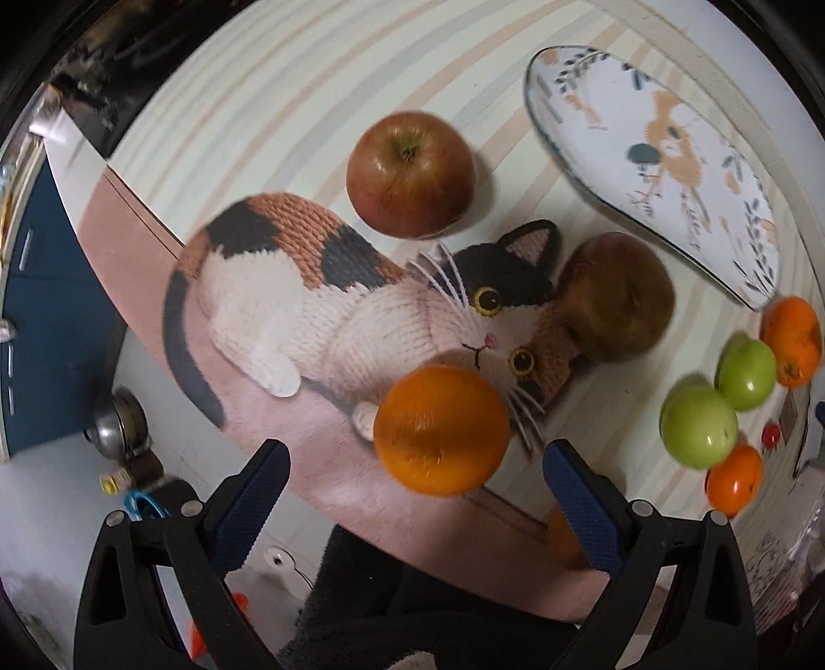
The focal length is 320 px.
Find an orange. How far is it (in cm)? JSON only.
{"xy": [442, 424], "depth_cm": 13.0}
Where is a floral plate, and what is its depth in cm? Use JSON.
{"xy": [620, 131], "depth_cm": 15.0}
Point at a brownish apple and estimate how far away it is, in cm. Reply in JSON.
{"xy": [411, 170], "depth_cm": 11.2}
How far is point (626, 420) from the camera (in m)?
0.171
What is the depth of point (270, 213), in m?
0.173
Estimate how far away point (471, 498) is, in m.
0.179
